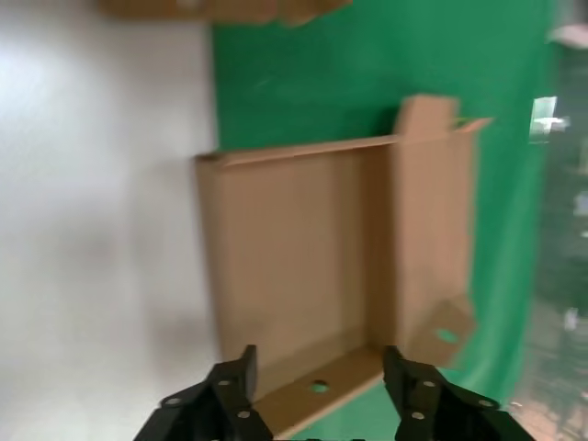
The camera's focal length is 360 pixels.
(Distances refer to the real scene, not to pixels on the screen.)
Between point column 381, row 293 and point column 252, row 16, what's the distance?
Answer:
As the crow flies, point column 381, row 293 to point column 252, row 16 is 29 cm.
Estimate the distance between the camera and point column 175, row 24.
Answer:
By my estimate, point column 175, row 24 is 26 cm from the camera.
Which has the lower depth value, point column 442, row 219 or point column 171, row 281?
Answer:
Depth-wise, of point column 442, row 219 and point column 171, row 281, the nearer is point column 171, row 281.
Depth reading at point column 125, row 184?
Answer:
The distance between the lens and point column 125, row 184 is 26 cm.
Length of the straight line joining point column 199, row 166 and point column 442, row 219?
Answer:
As the crow flies, point column 199, row 166 to point column 442, row 219 is 32 cm.
Point column 199, row 166 is how far from the camera?
Answer:
The distance from the camera to point column 199, row 166 comes out to 28 cm.
Point column 252, row 16 vs point column 381, row 293: is the first one nearer the camera? Return a boolean.
Answer:
true
